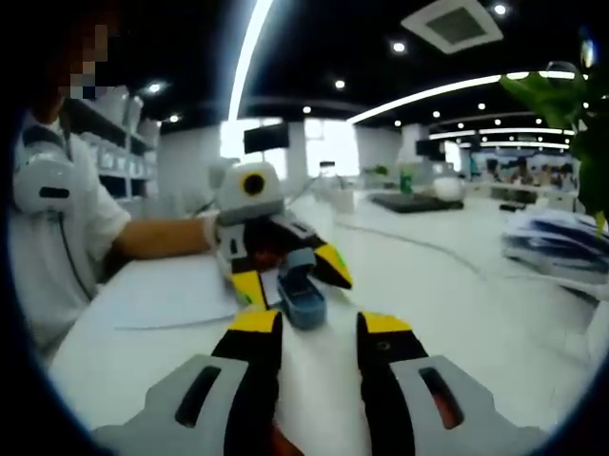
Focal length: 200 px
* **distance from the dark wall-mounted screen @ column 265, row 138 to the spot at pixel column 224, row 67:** 1.67m
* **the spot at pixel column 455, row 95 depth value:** 3.18m
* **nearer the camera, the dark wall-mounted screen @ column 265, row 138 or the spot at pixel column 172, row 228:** the spot at pixel column 172, row 228
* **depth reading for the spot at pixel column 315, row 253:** 0.18m
